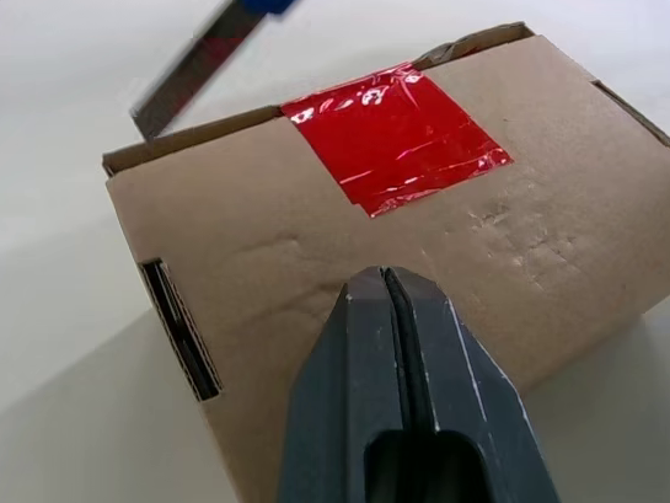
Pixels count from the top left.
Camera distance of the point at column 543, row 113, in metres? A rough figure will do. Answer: 0.14 m.
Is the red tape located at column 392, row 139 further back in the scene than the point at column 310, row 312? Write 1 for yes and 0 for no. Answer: 1
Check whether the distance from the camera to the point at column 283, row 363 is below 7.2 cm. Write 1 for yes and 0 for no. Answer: 0
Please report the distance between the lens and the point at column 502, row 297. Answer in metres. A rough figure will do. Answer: 0.11 m.
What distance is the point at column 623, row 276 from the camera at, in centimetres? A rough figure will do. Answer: 11 cm.
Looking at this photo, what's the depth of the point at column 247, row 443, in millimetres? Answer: 85 mm.
